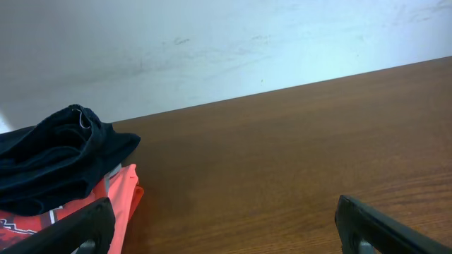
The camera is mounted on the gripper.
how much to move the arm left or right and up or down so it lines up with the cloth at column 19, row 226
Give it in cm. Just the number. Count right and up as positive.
(-16.5, -8.0)

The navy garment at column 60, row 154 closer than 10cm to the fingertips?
no

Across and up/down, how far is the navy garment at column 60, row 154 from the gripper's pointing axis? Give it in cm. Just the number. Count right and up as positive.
(-16.2, -4.9)

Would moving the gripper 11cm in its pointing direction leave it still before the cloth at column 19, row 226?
no

